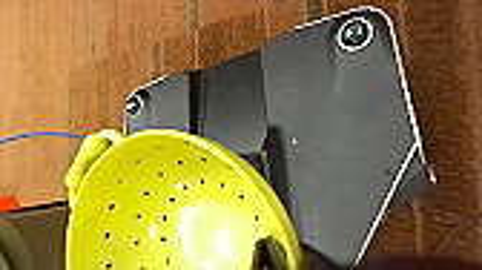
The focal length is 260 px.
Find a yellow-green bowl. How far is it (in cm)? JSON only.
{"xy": [176, 205], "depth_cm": 15.7}
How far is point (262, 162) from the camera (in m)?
0.459
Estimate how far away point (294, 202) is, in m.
0.430
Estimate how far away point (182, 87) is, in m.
0.611
